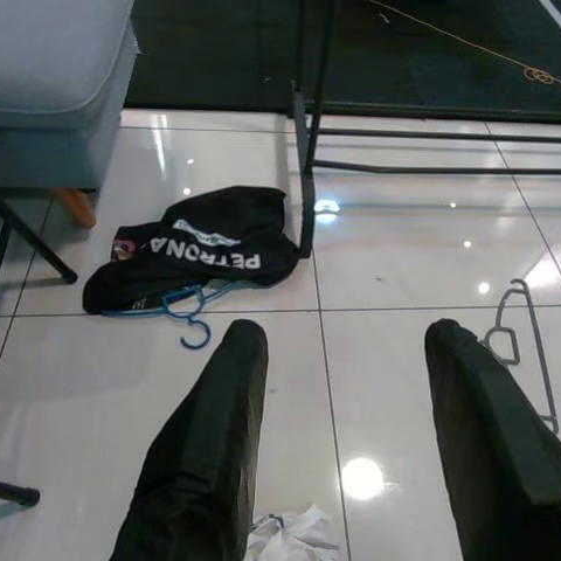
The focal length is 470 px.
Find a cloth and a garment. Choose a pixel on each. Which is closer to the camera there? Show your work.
Cloth: at (302, 537), depth ~ 64.4 cm
Garment: at (221, 234), depth ~ 90.8 cm
Compare the depths: 64.4 < 90.8
Closer to the camera: cloth
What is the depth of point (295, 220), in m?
1.000
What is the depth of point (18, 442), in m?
0.693
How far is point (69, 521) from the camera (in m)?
0.641
